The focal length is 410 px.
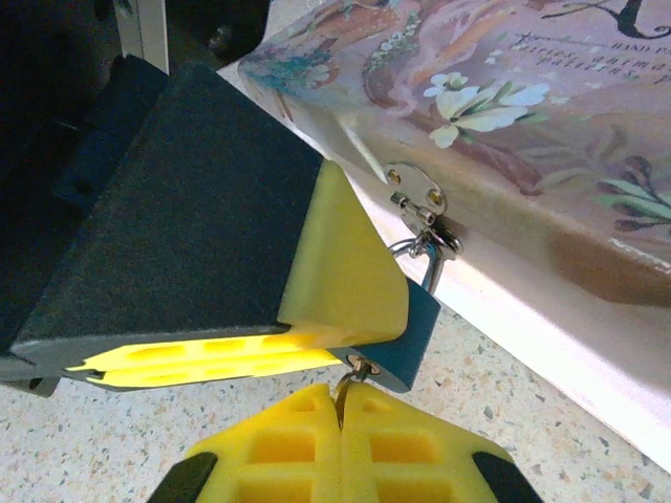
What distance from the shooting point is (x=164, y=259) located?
0.206 ft

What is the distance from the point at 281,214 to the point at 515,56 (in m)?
0.089

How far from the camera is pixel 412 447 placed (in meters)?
0.073

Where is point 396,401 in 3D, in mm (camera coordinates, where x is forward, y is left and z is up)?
(82, -12, -29)

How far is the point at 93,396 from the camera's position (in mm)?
208

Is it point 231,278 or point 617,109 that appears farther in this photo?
point 617,109

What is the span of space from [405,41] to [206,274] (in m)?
0.120

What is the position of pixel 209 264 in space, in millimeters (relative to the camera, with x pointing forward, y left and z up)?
(65, 20, -1)

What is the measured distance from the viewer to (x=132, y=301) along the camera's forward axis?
5.9 cm

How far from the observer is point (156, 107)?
7.4 centimetres

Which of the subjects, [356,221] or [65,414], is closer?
[356,221]

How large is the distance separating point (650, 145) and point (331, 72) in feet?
0.332

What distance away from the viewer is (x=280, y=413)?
7.7cm

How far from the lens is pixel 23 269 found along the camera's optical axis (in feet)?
0.208

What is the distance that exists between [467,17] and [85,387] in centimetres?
24.4

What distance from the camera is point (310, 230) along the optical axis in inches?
2.89

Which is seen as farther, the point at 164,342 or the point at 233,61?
the point at 233,61

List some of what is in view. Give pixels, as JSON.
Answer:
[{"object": "hasp", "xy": [414, 187]}]
